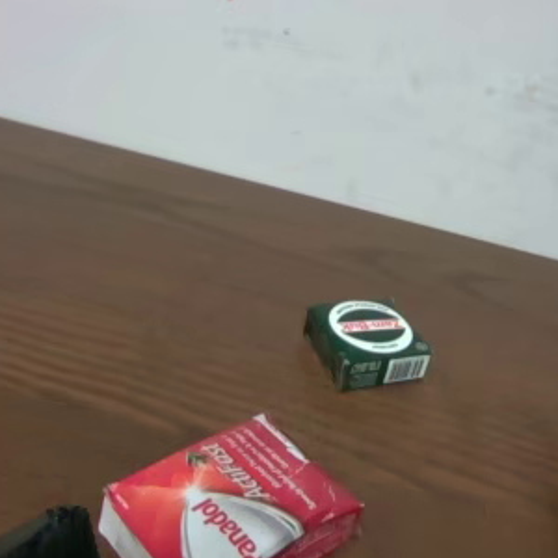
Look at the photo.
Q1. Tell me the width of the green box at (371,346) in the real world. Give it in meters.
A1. 0.067 m.

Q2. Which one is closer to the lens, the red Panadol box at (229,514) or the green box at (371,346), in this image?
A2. The red Panadol box.

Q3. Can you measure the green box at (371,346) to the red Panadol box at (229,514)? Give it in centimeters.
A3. 15.8 cm.

